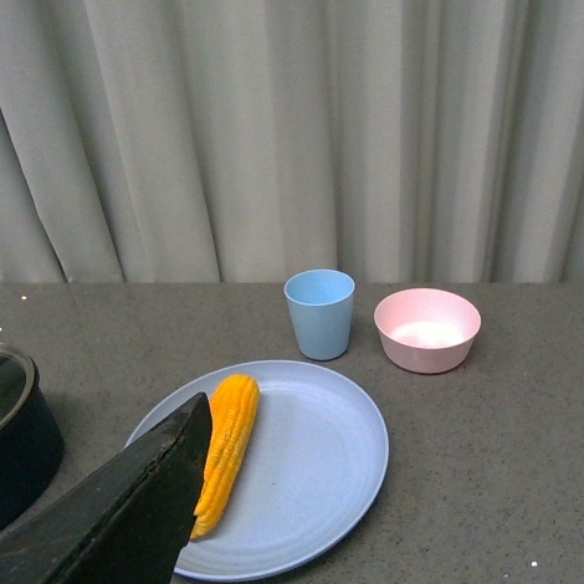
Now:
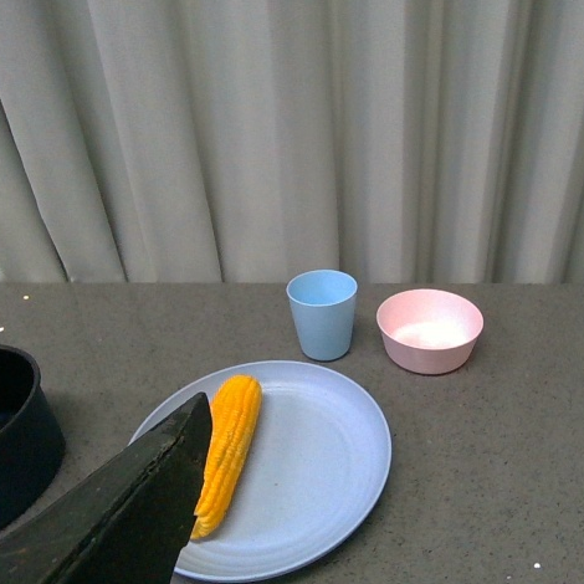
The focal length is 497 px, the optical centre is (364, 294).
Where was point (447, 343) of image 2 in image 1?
[445, 342]
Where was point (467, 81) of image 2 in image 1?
[464, 80]
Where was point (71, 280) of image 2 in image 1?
[69, 280]
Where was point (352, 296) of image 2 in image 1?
[349, 295]
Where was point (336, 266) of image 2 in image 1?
[333, 265]
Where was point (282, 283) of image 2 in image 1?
[280, 283]
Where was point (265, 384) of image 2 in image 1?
[263, 384]
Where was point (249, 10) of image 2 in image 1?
[245, 10]
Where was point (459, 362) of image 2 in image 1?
[456, 361]
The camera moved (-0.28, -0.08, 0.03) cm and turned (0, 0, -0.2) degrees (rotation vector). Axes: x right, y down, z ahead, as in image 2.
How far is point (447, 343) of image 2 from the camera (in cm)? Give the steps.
Same point in image 1: (445, 342)
Lens distortion: small
With the camera's turn undone = (445, 342) rotated by (0, 0, 0.2) degrees = (445, 342)
Parallax in x = 445 − 447 = -2 px, too small to triangulate
Estimated depth ≈ 58.0 cm
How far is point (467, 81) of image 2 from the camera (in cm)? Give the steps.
Same point in image 1: (464, 80)
Lens distortion: small
With the camera's turn undone = (464, 80) rotated by (0, 0, 0.2) degrees = (465, 80)
Parallax in x = 465 − 467 = -2 px, too small to triangulate
Estimated depth ≈ 59.5 cm
